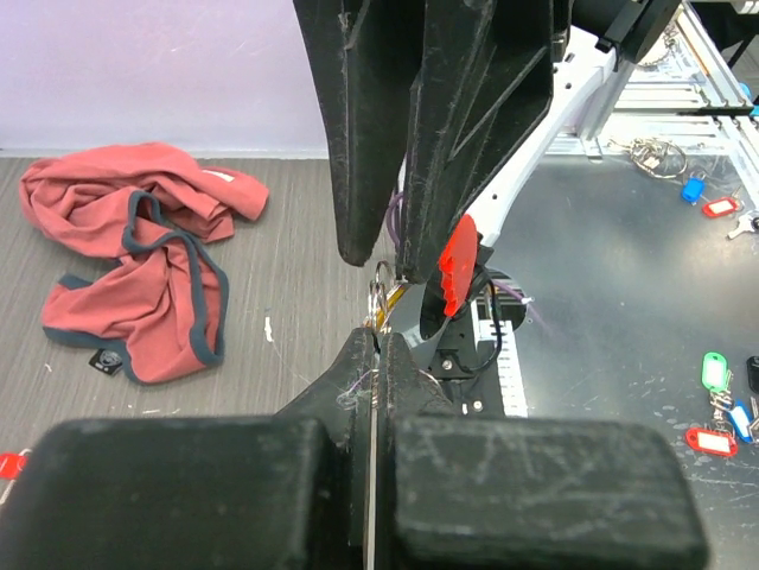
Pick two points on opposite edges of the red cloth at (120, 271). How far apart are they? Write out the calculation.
Physical size ≈ 26.6 cm
Endpoints: (99, 346), (157, 144)
Size in pixels = sqrt((157 - 99)^2 + (346 - 144)^2) = 210 px
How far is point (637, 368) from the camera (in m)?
0.524
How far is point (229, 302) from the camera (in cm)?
56.1
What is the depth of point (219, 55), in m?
0.609
